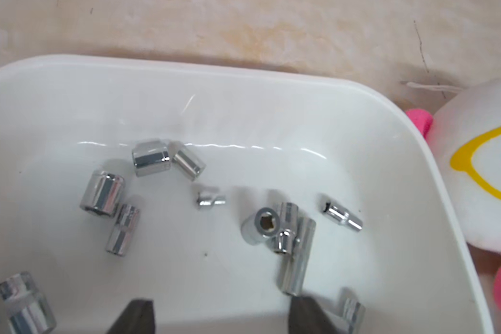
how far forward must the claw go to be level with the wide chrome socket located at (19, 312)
~3.3 cm
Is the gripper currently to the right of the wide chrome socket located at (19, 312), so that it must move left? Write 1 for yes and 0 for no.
1
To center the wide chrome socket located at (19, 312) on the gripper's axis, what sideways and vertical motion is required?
left: 9.0 cm; down: 4.5 cm
